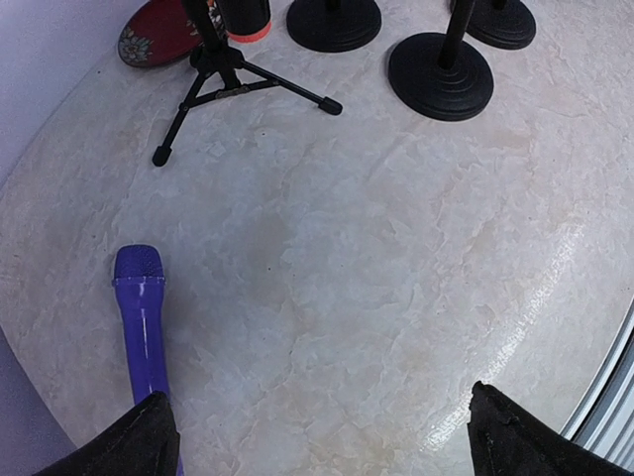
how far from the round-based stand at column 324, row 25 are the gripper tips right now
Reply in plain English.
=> Approximately 375 millimeters.
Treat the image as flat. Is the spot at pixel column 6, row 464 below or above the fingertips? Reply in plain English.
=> In the image, the spot at pixel column 6, row 464 is below the fingertips.
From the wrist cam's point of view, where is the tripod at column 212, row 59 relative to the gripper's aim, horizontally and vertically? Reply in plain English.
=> Translate 92 millimeters to the left and 109 millimeters up.
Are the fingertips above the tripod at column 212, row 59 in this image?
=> No.
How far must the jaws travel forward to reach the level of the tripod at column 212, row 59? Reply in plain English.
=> 248 millimeters or so.
